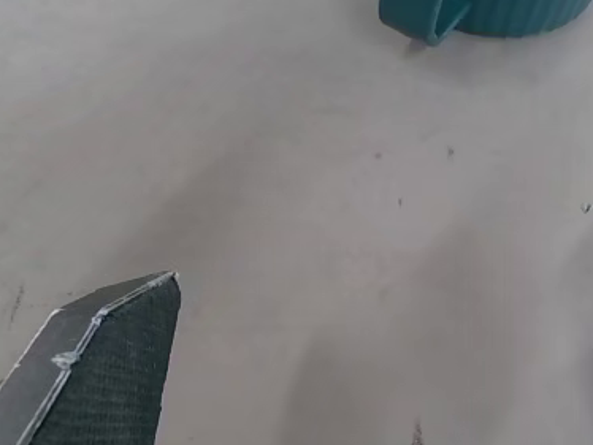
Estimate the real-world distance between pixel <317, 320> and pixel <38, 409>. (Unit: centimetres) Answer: 8.5
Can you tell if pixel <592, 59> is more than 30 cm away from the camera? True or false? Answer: false
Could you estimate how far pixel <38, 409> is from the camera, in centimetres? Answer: 6.3
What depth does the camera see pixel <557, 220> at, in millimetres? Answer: 156
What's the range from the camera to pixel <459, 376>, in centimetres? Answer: 13.4
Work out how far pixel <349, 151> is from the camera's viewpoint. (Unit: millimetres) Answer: 170
